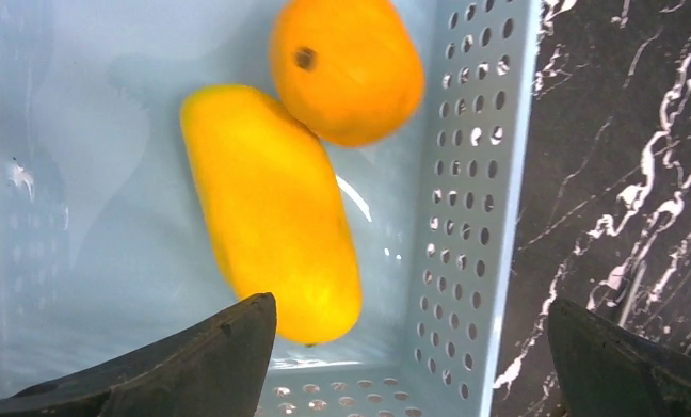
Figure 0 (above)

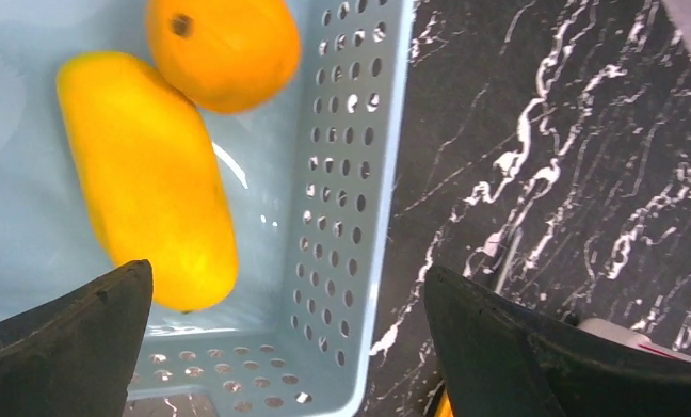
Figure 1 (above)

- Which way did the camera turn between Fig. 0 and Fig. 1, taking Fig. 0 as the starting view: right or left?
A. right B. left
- A
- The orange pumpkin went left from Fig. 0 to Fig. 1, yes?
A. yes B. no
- A
